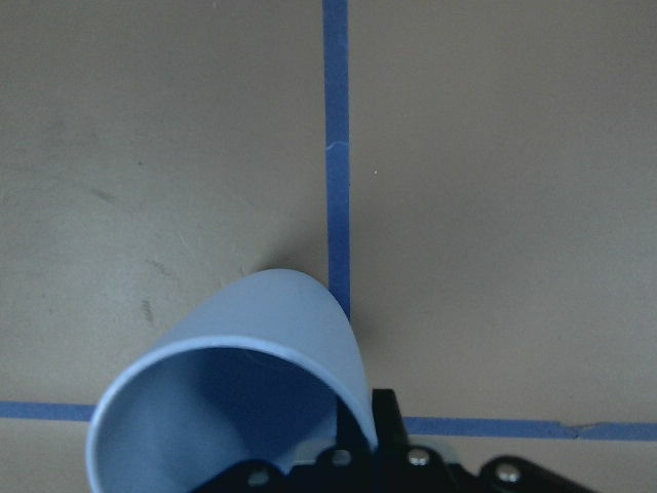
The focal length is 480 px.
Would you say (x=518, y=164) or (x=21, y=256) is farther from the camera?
(x=21, y=256)

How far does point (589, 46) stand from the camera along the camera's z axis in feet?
0.618

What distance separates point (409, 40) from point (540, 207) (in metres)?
0.090

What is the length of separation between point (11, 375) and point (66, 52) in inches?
6.47

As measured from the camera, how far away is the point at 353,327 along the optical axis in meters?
0.226

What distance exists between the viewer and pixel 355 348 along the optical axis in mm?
179

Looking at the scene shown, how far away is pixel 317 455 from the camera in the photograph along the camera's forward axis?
0.116 m

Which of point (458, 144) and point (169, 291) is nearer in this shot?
point (458, 144)

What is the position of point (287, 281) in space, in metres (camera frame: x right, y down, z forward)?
(-0.018, 0.014, 0.196)

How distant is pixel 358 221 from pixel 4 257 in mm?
172

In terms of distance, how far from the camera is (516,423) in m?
0.232

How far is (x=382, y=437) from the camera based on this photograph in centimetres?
12.7

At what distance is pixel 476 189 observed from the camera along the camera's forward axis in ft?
0.674

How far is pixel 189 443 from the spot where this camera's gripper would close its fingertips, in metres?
0.066

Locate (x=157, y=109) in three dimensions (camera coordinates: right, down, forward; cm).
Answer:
(-7.5, -6.0, 20.7)

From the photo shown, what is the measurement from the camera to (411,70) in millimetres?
196

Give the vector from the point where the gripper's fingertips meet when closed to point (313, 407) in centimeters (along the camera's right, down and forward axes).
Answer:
(-1.9, 1.2, 4.7)

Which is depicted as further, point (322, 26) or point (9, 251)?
point (9, 251)

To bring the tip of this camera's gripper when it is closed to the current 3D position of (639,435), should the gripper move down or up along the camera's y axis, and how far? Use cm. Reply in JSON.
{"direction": "down", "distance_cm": 3.4}

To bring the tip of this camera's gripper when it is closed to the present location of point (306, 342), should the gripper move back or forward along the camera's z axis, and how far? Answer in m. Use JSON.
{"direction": "back", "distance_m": 0.023}

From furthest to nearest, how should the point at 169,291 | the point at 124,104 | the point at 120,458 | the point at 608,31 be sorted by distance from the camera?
1. the point at 169,291
2. the point at 124,104
3. the point at 608,31
4. the point at 120,458

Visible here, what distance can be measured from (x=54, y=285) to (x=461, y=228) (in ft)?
0.639

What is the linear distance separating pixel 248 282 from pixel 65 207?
99mm

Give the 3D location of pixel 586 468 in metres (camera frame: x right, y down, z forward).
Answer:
(0.127, 0.110, 0.235)

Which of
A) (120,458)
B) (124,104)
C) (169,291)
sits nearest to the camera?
(120,458)

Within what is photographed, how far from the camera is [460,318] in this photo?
0.221m

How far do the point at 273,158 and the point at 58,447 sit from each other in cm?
19.6
